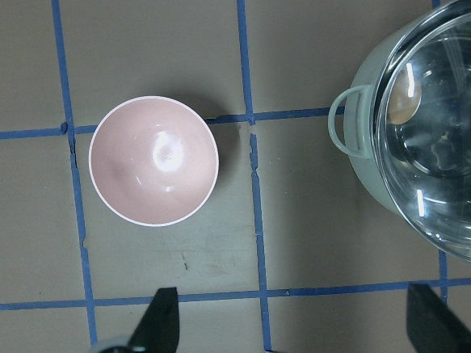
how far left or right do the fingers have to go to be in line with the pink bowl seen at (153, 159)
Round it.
Close to 15 centimetres left.
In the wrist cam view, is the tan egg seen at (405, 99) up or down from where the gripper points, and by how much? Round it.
10 centimetres up in the tool frame.
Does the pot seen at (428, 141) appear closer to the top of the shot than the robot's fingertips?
Yes.
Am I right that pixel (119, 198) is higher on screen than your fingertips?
Yes.
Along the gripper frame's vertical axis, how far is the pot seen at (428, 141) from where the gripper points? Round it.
You'd move 5 centimetres up.
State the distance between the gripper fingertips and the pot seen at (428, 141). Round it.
Around 35 centimetres, I'd say.
